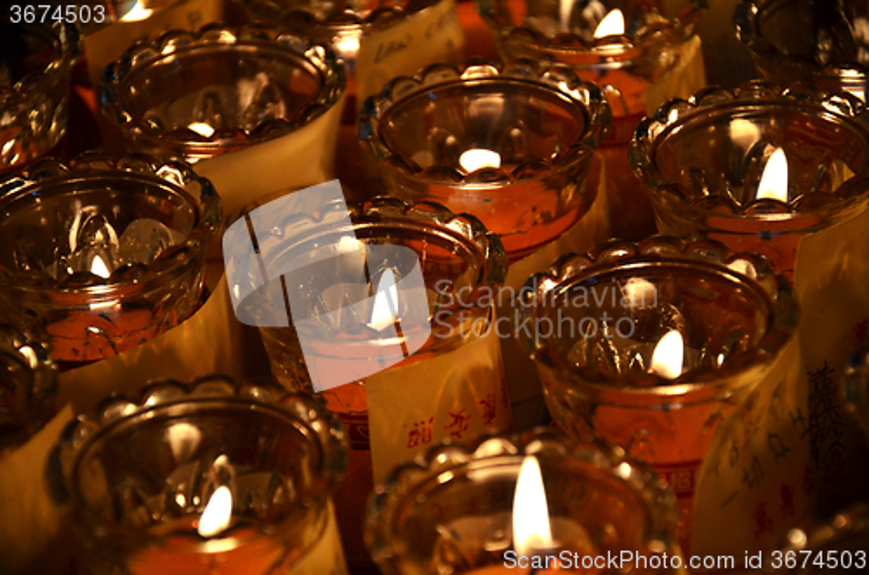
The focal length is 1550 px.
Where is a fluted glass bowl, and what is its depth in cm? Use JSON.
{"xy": [357, 275], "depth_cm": 40.9}
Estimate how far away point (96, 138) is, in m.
0.513
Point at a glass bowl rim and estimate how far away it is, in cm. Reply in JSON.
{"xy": [487, 77], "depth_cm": 45.2}
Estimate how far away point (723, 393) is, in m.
0.338
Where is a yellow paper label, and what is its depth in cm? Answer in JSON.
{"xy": [437, 402], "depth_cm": 36.8}
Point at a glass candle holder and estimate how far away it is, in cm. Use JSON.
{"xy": [656, 346], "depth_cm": 38.5}
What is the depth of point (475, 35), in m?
0.533
